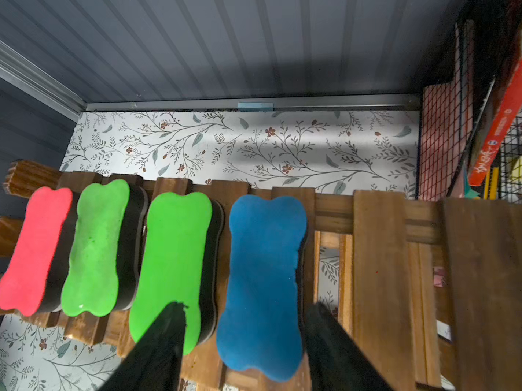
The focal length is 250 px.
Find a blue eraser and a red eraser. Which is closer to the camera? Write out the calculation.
Blue eraser: at (259, 339), depth ≈ 10.3 cm
Red eraser: at (22, 283), depth ≈ 14.6 cm
Depths: 10.3 < 14.6
Closer to the camera: blue eraser
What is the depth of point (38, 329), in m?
0.47
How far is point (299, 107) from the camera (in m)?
0.47
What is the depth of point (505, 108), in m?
0.21
